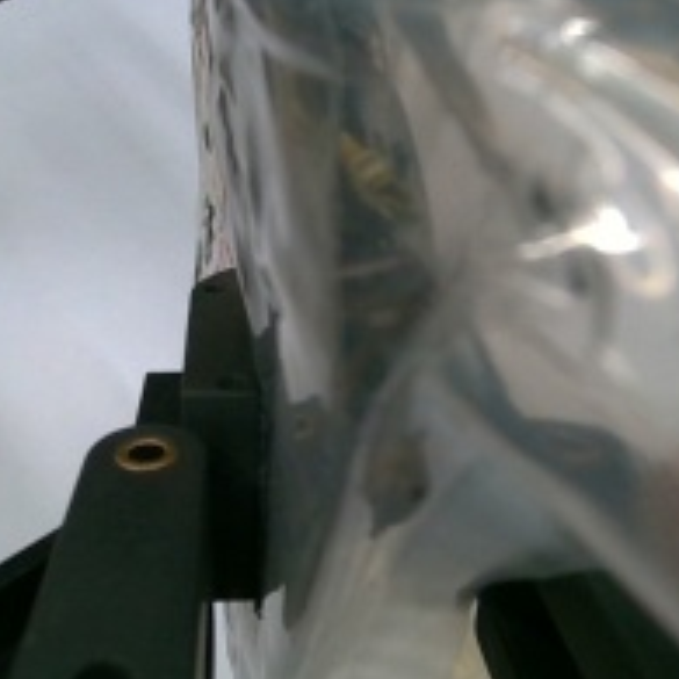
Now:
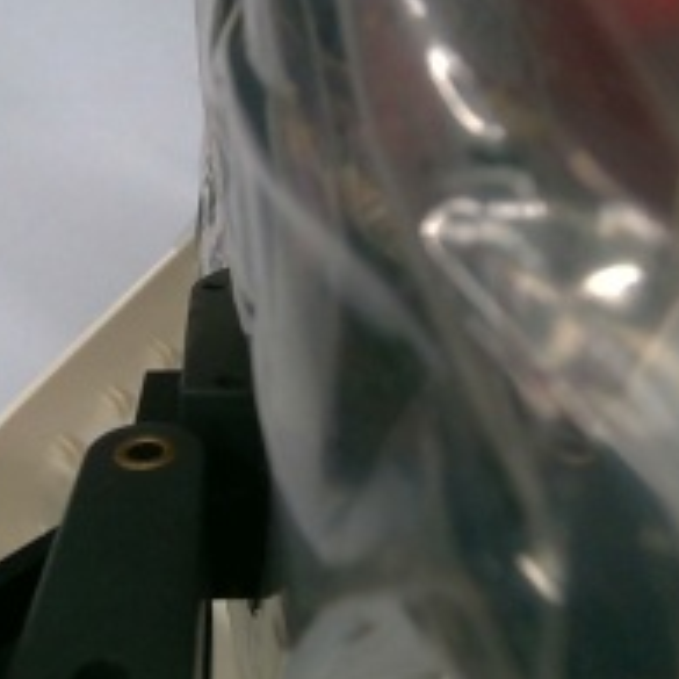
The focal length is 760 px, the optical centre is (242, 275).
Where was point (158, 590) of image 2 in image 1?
on the gripper
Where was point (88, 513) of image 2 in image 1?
on the gripper
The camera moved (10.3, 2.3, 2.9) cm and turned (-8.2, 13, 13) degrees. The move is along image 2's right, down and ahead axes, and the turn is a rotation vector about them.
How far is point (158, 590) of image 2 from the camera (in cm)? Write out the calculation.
Same point in image 1: it moves with the camera, so can't triangulate
Depth by eye: about 5.5 cm
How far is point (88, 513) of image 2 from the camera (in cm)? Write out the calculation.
Same point in image 1: it moves with the camera, so can't triangulate
Depth by eye: about 6.3 cm
